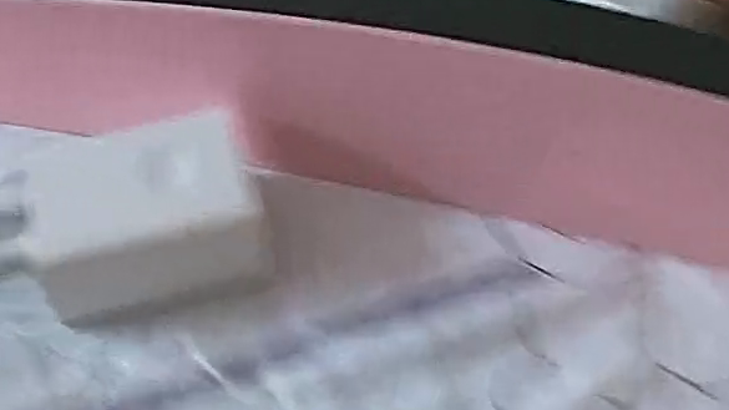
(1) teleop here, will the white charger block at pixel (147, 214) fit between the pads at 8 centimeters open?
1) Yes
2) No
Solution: 1
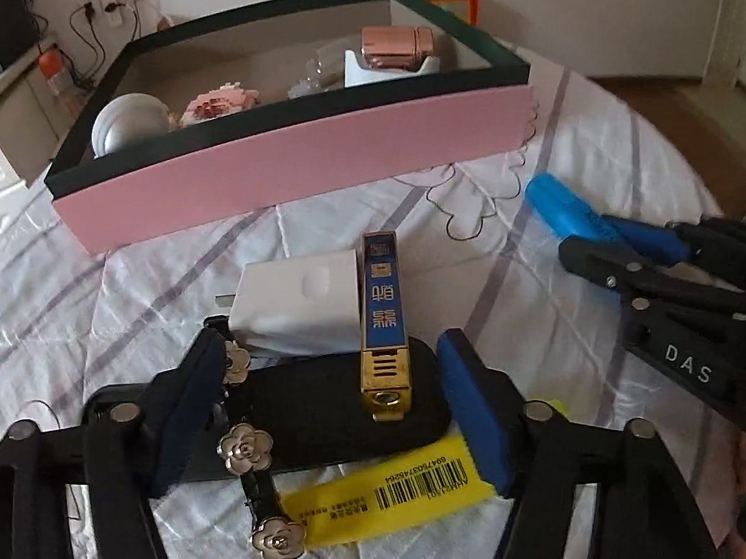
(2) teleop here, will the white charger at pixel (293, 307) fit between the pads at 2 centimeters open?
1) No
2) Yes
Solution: 1
